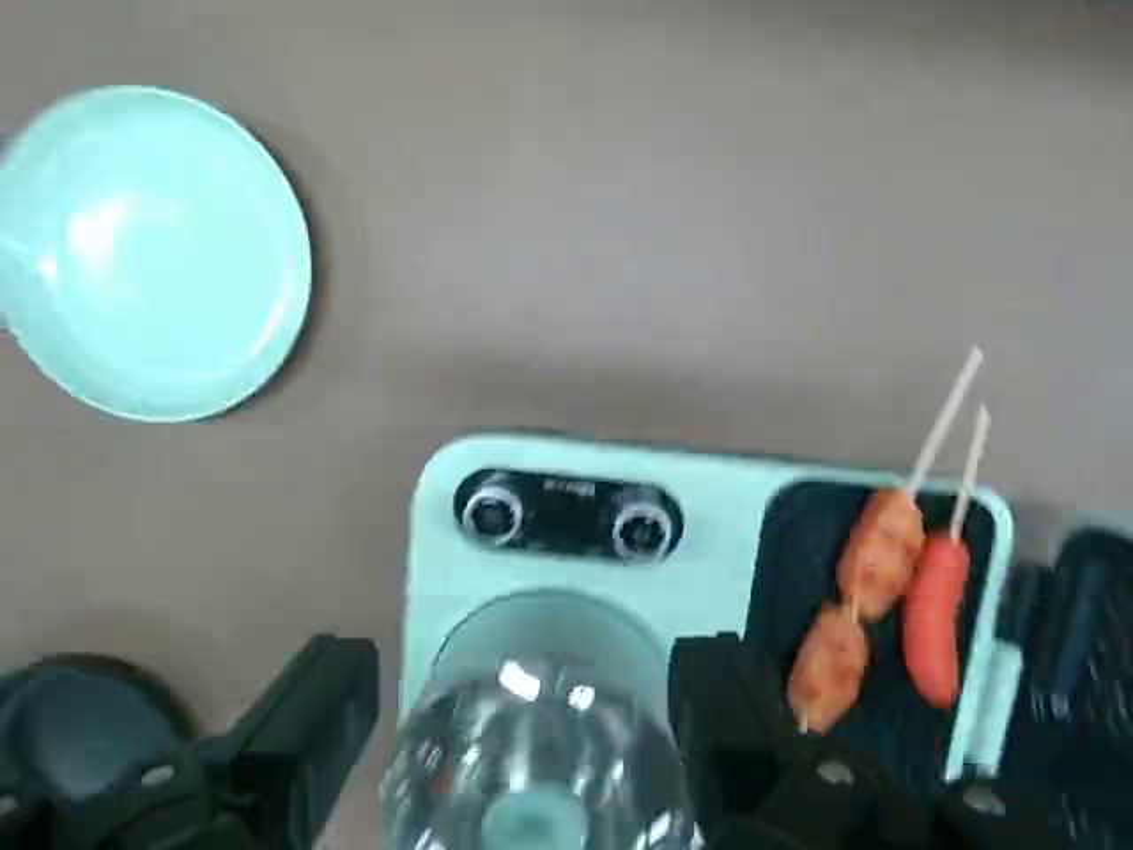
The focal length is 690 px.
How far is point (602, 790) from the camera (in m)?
0.320
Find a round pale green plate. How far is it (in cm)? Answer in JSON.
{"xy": [154, 243], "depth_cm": 42.7}
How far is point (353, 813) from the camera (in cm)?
49.1
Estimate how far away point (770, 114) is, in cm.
41.3
